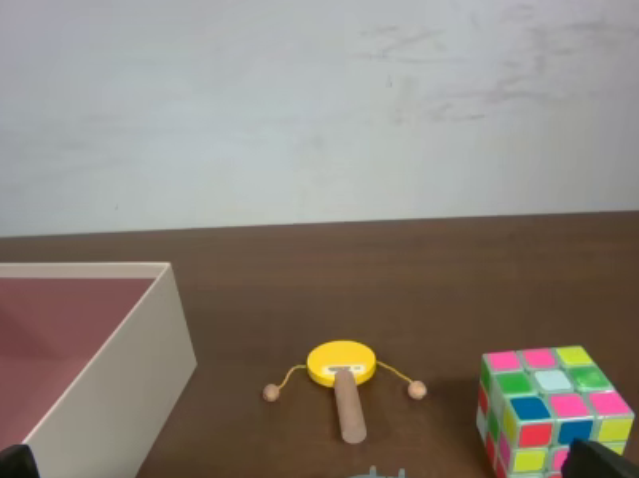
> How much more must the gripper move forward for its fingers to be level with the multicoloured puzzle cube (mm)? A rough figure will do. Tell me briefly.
139 mm more.
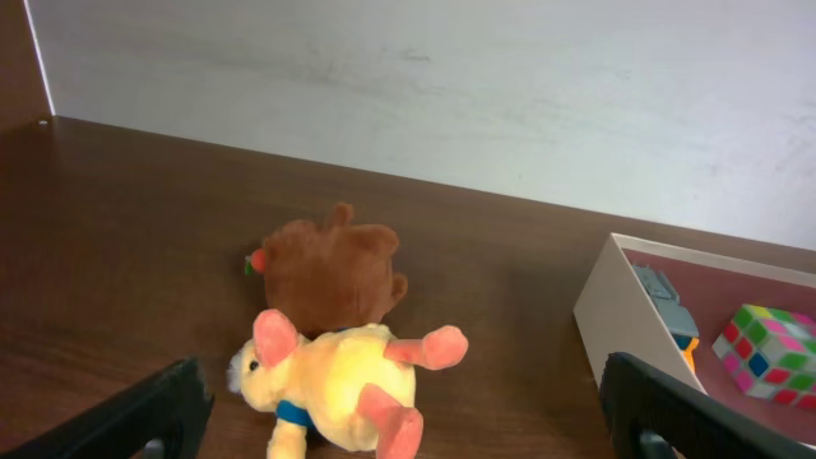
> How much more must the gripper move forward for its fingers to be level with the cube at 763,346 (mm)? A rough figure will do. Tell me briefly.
191 mm more.
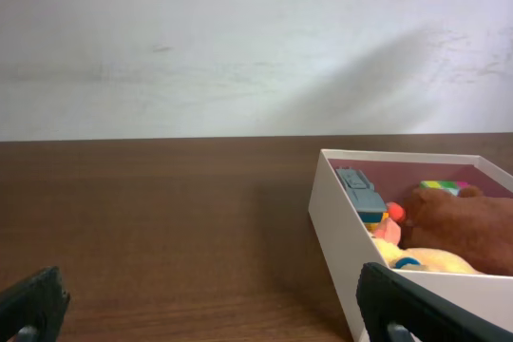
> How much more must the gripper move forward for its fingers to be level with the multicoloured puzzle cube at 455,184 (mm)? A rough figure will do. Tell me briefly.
259 mm more.
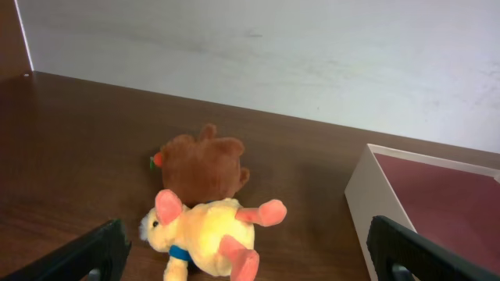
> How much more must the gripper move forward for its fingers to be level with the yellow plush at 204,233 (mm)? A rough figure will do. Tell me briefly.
91 mm more.
